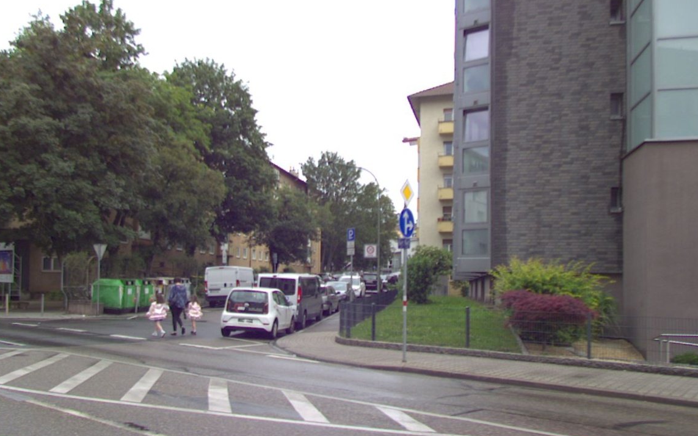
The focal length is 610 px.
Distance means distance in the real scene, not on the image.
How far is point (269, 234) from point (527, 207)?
4391 cm

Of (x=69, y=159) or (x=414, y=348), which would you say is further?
(x=69, y=159)

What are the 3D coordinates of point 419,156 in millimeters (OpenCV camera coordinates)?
(7060, -6000, 63372)

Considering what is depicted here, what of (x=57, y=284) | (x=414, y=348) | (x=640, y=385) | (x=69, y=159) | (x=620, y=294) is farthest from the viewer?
(x=57, y=284)

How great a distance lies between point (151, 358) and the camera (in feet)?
39.9

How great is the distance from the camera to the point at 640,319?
16117 millimetres

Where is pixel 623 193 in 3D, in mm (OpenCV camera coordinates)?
(7565, -626, 17716)

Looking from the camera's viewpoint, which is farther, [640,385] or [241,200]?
[241,200]

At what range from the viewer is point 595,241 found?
17.7 meters

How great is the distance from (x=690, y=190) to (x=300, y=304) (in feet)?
39.8

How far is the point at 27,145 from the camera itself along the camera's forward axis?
25008 millimetres

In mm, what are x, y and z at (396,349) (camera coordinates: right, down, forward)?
(1095, 3045, 14440)

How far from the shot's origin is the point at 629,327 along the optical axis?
17.1 metres

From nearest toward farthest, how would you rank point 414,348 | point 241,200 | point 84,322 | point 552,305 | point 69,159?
1. point 552,305
2. point 414,348
3. point 84,322
4. point 69,159
5. point 241,200

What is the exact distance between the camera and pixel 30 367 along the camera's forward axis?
1005cm

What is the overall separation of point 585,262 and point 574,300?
5.45 metres

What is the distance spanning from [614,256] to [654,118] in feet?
12.3

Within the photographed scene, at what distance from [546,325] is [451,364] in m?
3.42

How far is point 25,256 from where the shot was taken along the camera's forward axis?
44.4 metres

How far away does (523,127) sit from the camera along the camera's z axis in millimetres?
18328

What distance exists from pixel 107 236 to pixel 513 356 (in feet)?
76.0

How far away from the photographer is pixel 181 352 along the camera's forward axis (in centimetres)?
1364
